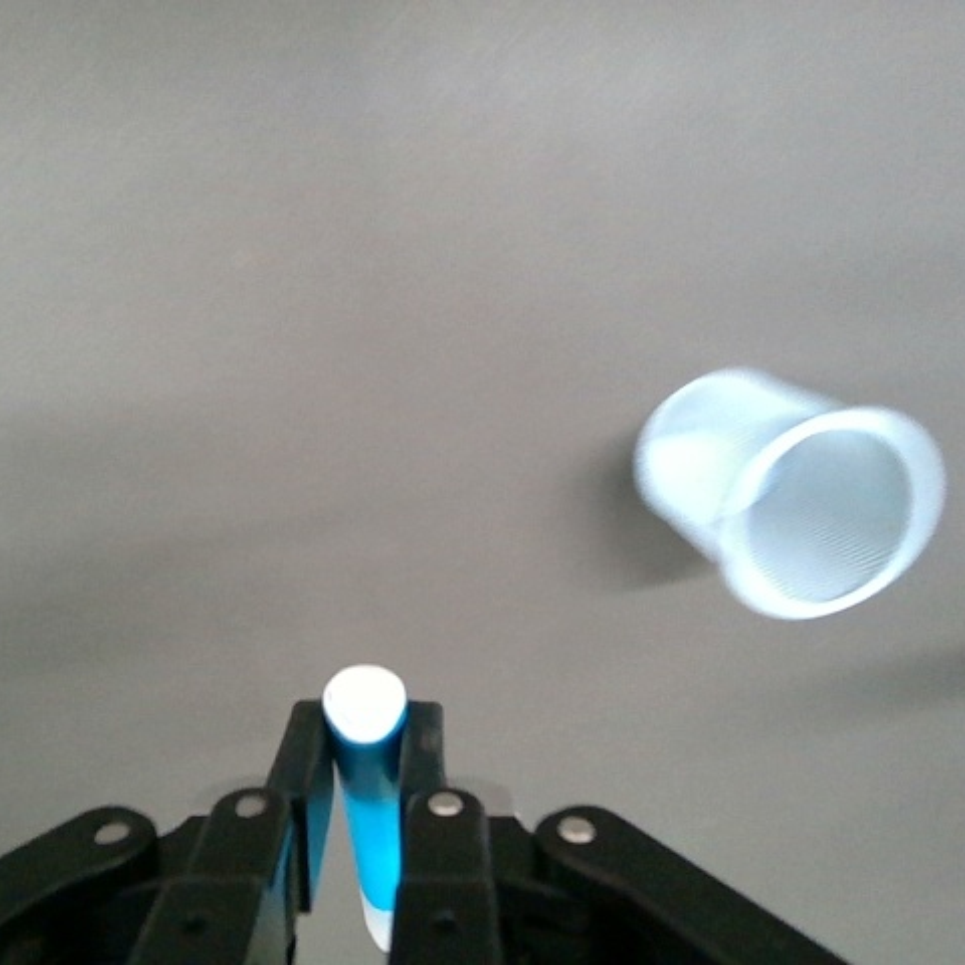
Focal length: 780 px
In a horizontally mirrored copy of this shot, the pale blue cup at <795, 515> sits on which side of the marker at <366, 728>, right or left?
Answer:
Left.
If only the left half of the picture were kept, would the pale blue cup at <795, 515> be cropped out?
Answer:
Yes.
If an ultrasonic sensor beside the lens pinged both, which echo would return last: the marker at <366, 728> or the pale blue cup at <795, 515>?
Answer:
The pale blue cup.
